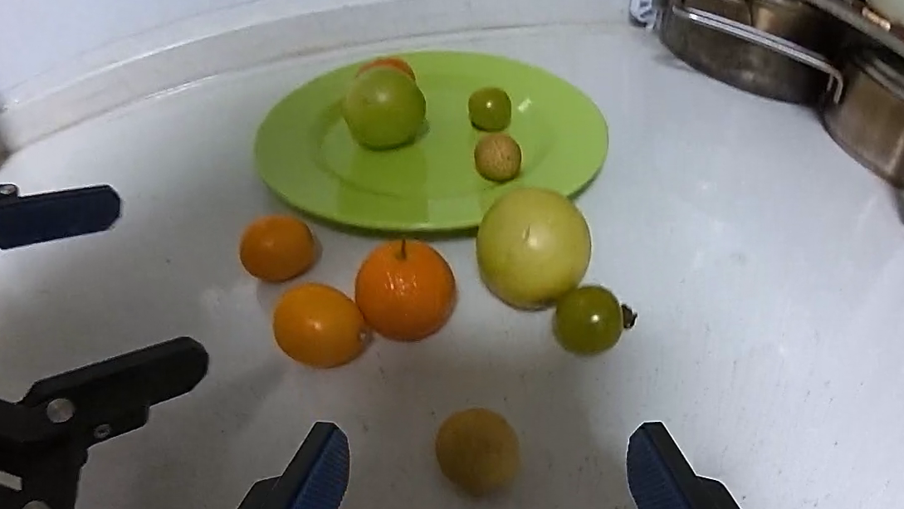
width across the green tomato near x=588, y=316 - 2.8 cm.
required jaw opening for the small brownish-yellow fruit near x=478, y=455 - 2.7 cm.
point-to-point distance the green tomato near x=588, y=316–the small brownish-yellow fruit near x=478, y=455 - 7.2 cm.
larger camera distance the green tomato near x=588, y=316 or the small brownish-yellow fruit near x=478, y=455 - The green tomato.
